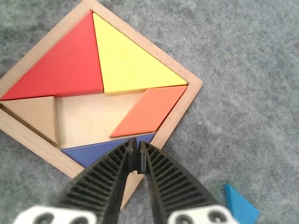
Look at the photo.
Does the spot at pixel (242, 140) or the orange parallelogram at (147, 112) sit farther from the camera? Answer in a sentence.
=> As for the spot at pixel (242, 140) and the orange parallelogram at (147, 112), the farther away is the spot at pixel (242, 140).
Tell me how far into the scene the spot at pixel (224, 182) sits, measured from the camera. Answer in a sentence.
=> Measured from the camera, the spot at pixel (224, 182) is 17.8 cm away.
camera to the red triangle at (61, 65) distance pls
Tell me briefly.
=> The depth of the red triangle at (61, 65) is 15.7 cm.
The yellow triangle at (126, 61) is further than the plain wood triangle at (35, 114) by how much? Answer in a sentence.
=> The depth gap between the plain wood triangle at (35, 114) and the farther yellow triangle at (126, 61) is 2.4 cm.
